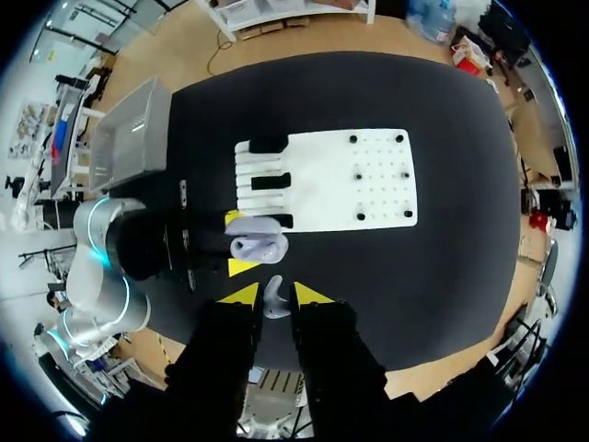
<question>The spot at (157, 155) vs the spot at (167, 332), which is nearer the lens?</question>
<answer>The spot at (157, 155) is nearer the lens.</answer>
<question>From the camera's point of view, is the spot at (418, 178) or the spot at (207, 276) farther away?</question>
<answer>The spot at (207, 276) is the more distant one.</answer>
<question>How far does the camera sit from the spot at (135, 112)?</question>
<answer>Maybe 38.1 centimeters.</answer>
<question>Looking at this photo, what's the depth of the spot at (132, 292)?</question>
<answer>Roughly 25.0 centimeters.</answer>
